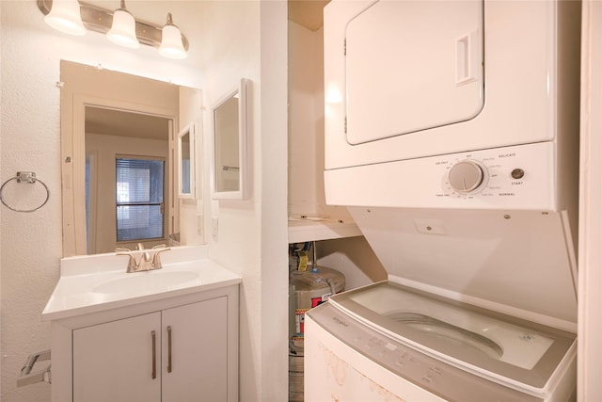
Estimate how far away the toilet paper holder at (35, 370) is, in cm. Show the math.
Opposite edges: (49, 350), (17, 386)
Physical size ≈ 21.9 cm
Size in the image = √((49 − 17)² + (386 − 350)²) = 48 px
Focal length ≈ 280 px
Depth = focal length × physical size / size in the image = 280 × 21.9 / 48 = 127.8 cm
